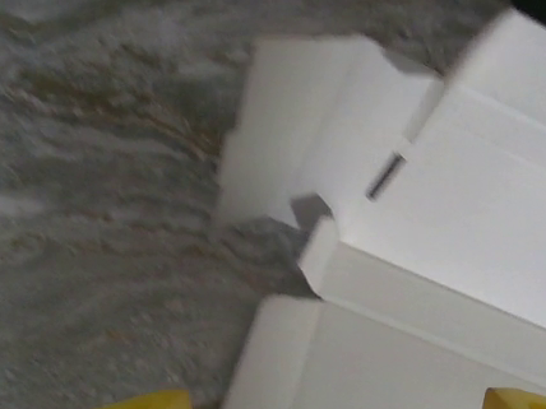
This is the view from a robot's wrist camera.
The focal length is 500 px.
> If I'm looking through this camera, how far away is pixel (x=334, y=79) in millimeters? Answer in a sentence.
The camera is 207 millimeters from pixel (x=334, y=79).
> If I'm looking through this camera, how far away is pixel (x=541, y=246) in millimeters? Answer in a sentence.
The camera is 252 millimeters from pixel (x=541, y=246).
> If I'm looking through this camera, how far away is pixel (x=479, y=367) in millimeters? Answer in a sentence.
The camera is 295 millimeters from pixel (x=479, y=367).
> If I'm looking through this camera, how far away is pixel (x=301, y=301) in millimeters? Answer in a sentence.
The camera is 293 millimeters from pixel (x=301, y=301).
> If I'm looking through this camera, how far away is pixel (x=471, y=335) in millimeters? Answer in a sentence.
The camera is 303 millimeters from pixel (x=471, y=335).
